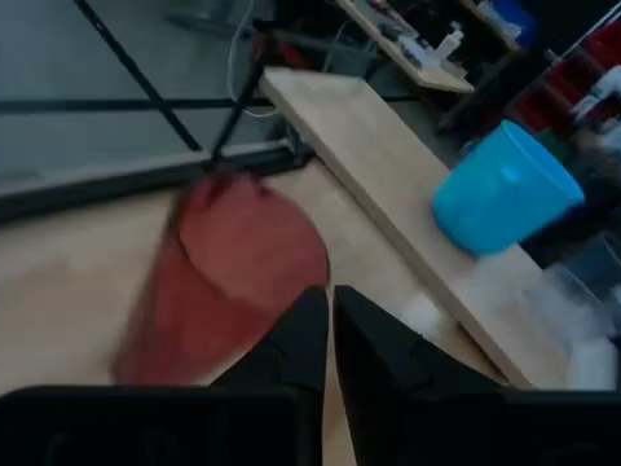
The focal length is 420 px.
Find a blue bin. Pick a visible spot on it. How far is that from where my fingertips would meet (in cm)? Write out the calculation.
Where the fingertips would meet: at (335, 310), depth ≈ 11.0 cm
Blue bin: at (510, 189), depth ≈ 31.6 cm
Forward = object depth - fingertip depth = 31.6 - 11.0 = 20.6 cm
Right of the fingertips ≈ 15.2 cm
Down from the fingertips ≈ -5.5 cm
Total distance = sqrt(forward^2 + right^2 + down^2) = sqrt(20.6^2 + 15.2^2 + (-5.5)^2) = 26.2 cm
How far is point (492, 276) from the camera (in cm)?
36.1
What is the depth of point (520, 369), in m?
0.30
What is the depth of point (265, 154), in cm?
57.9
